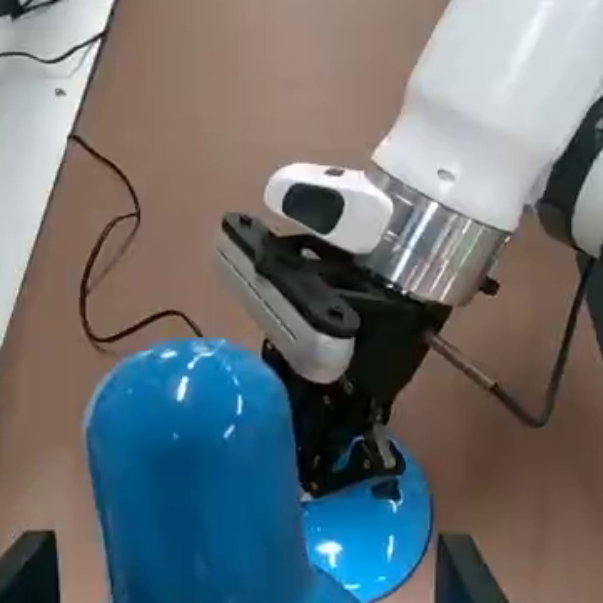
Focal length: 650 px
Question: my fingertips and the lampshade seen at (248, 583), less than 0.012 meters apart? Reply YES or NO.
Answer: NO

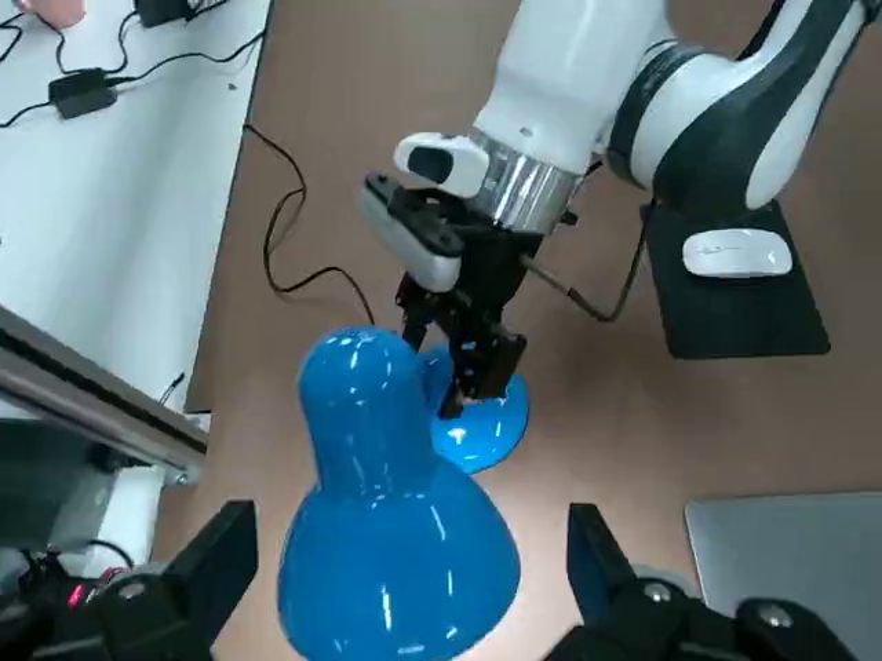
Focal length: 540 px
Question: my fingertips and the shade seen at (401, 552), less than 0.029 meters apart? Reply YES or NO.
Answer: NO

